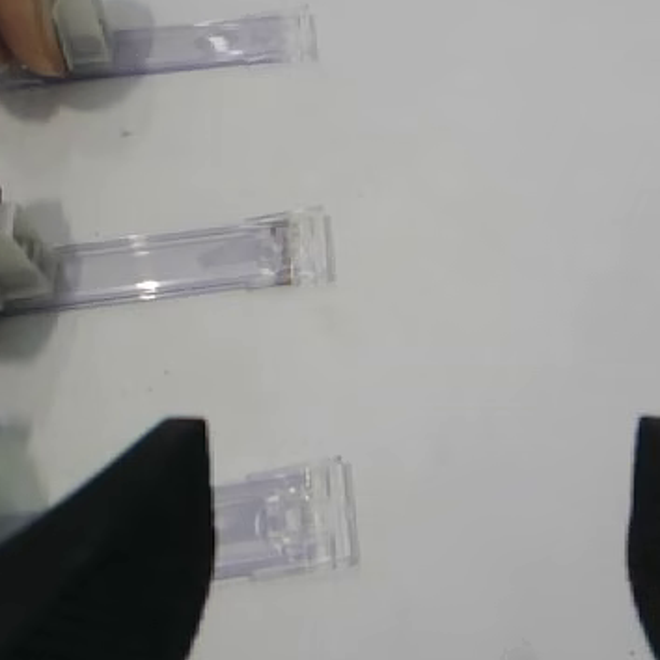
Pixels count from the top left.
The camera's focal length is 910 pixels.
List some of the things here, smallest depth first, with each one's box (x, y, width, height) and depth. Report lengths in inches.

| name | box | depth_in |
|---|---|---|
| clear plastic rail | [214, 457, 146, 123] | 13.1 |
| clear plastic rail | [0, 209, 334, 106] | 16.0 |

